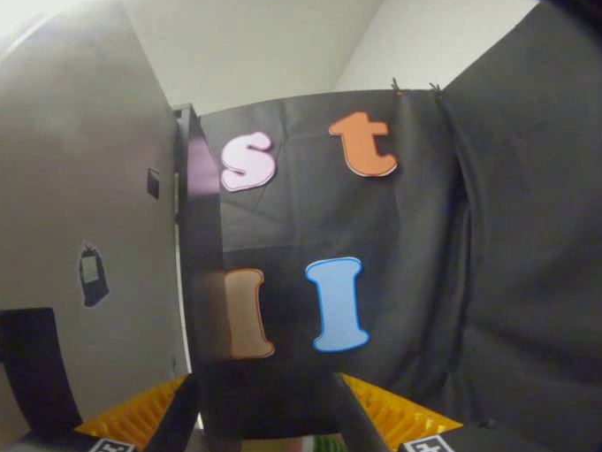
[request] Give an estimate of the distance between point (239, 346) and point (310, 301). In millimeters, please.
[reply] approx 264 mm
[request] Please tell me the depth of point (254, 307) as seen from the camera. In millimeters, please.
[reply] Its depth is about 791 mm.
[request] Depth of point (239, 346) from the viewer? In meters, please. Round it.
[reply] Roughly 0.76 m.
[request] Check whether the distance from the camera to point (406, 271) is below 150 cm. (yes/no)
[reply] yes
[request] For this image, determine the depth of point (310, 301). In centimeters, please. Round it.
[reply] Looks like 78 cm.
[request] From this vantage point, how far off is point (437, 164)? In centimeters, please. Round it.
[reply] It's about 83 cm away.
